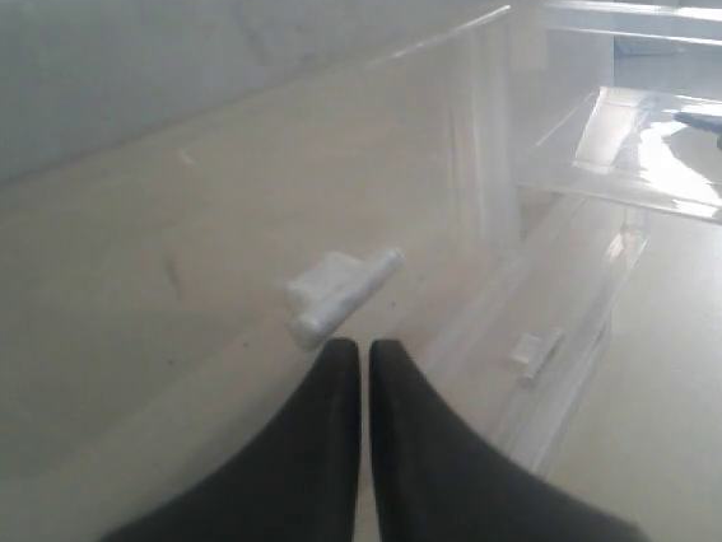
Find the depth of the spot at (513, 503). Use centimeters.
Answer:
6.1 centimeters
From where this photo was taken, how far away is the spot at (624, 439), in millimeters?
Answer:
302 millimeters
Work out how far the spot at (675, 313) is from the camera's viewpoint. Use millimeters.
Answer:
376 millimeters
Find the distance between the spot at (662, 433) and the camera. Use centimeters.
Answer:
30.1 centimeters
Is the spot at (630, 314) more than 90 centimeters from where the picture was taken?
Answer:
no
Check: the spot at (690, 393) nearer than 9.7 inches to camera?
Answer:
no
